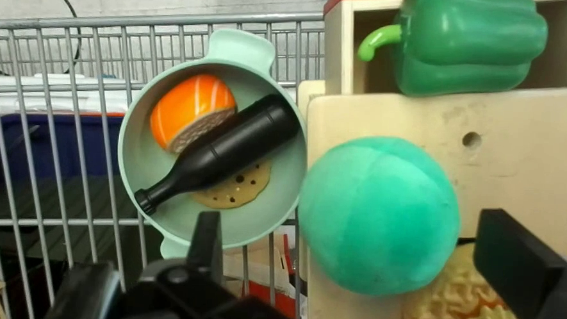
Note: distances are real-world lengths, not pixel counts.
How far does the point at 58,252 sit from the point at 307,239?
11.14 inches

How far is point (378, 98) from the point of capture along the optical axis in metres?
0.217

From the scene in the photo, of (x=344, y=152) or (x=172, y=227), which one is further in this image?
(x=172, y=227)

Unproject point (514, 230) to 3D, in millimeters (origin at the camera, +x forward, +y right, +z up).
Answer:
(141, 68, -21)

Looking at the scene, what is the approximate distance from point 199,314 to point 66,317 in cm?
2.8

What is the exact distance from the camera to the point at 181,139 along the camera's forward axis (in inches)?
11.60

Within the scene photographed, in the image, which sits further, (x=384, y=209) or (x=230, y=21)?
(x=230, y=21)

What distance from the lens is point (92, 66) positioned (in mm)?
987

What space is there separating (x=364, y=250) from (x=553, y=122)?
115mm

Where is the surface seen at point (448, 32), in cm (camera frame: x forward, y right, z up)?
(18.9, 6.5, 5.0)

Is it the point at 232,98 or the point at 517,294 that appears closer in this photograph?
the point at 517,294

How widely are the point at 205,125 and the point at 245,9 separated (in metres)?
0.746

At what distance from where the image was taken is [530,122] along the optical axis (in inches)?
8.61

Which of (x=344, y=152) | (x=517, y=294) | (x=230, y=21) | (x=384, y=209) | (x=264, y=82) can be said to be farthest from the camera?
(x=230, y=21)

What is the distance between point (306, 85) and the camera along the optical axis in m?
0.318

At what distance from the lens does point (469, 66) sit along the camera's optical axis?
19.8 centimetres

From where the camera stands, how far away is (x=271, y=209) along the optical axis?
311 mm

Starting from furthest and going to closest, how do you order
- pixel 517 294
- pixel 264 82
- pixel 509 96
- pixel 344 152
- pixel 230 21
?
pixel 230 21
pixel 264 82
pixel 509 96
pixel 344 152
pixel 517 294

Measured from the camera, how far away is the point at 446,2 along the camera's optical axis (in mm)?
192

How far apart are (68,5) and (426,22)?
38.32 inches

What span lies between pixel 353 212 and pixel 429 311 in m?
0.079

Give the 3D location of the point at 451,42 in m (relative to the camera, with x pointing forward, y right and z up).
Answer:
(0.190, 0.066, 0.046)

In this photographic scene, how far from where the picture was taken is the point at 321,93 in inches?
12.22
